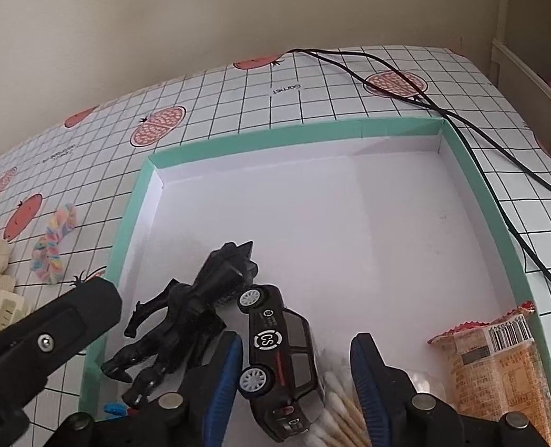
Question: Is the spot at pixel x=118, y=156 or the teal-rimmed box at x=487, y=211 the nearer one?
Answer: Going with the teal-rimmed box at x=487, y=211.

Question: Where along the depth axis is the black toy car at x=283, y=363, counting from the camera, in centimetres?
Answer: Somewhere near 11.2 centimetres.

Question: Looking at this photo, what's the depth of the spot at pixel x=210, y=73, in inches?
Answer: Approximately 15.3 inches.

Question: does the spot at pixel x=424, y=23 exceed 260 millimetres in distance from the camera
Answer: yep

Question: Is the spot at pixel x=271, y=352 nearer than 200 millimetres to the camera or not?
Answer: yep

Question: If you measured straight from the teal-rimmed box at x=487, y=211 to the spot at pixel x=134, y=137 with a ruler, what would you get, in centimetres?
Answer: Somewhere around 33.9 centimetres.

